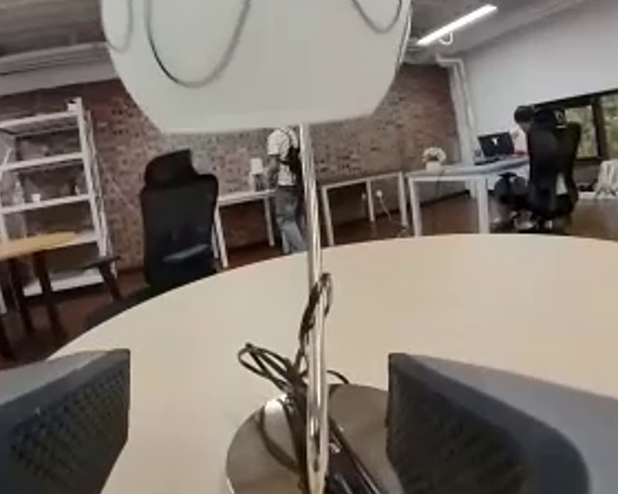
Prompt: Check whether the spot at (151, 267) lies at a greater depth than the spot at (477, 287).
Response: yes

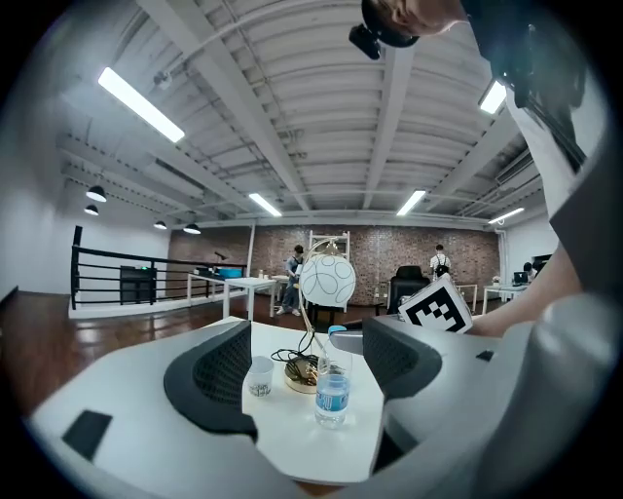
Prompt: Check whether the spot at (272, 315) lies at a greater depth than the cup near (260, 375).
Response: yes

